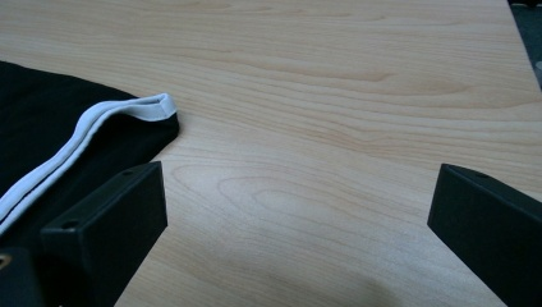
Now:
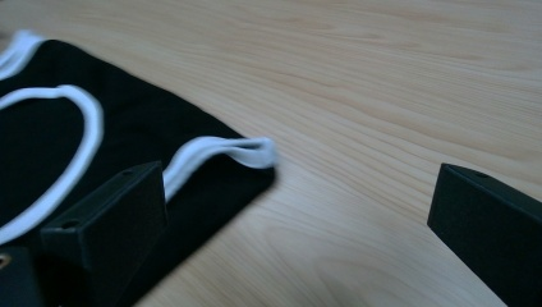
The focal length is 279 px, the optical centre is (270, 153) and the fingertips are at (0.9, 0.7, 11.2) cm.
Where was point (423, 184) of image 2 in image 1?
[311, 111]
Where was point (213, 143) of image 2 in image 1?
[109, 106]
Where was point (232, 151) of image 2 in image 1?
[129, 109]
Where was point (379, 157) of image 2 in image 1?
[271, 98]
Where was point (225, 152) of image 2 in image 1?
[122, 111]
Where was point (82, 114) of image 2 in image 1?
out of view
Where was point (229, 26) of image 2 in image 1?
[129, 15]
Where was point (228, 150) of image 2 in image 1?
[124, 108]
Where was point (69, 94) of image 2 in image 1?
out of view
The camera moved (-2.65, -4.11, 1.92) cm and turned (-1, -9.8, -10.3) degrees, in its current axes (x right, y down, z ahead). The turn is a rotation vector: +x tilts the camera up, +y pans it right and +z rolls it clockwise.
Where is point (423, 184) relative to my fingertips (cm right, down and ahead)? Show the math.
Same point in image 1: (311, 111)
Lens distortion: small
With the camera's turn undone = (311, 111) rotated by (1, 9.8, 10.3) degrees = (369, 117)
Parallax in y = 117 - 184 = -67 px
Pixels from centre = 117 - 153 = -36 px
Depth = (focal length × move down - pixels from centre × move ahead) / parallax = (279 × (-4.11) - (-36) × 1.92) / (-67) = (-1146.69 - (-69.12)) / (-67) = -1077.57 / (-67) = 16.1 cm
Right of the camera = (x - centre x) × depth / focal length = (423 - 270) × 16.1 / 279 = 8.8 cm
Down from the camera = (y - centre y) × depth / focal length = (184 - 153) × 16.1 / 279 = 1.8 cm
Offset = (right, down, depth) - fingertips = (8.8, 1.8, 16.1) - (0.9, 0.7, 11.2) = (7.9, 1.1, 4.9) cm
Would closing now pinch that exact spot? no
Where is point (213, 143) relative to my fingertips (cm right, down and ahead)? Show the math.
Same point in image 1: (109, 106)
Lens distortion: small
With the camera's turn undone = (109, 106) rotated by (1, 9.8, 10.3) degrees = (177, 83)
Parallax in y = 83 - 143 = -60 px
Pixels from centre = 83 - 153 = -70 px
Depth = (focal length × move down - pixels from centre × move ahead) / parallax = (279 × (-4.11) - (-70) × 1.92) / (-60) = (-1146.69 - (-134.4)) / (-60) = -1012.29 / (-60) = 16.9 cm
Right of the camera = (x - centre x) × depth / focal length = (213 - 270) × 16.9 / 279 = -3.5 cm
Down from the camera = (y - centre y) × depth / focal length = (143 - 153) × 16.9 / 279 = -0.6 cm
Offset = (right, down, depth) - fingertips = (-3.5, -0.6, 16.9) - (0.9, 0.7, 11.2) = (-4.4, -1.3, 5.7) cm
Would closing now pinch that exact spot? no
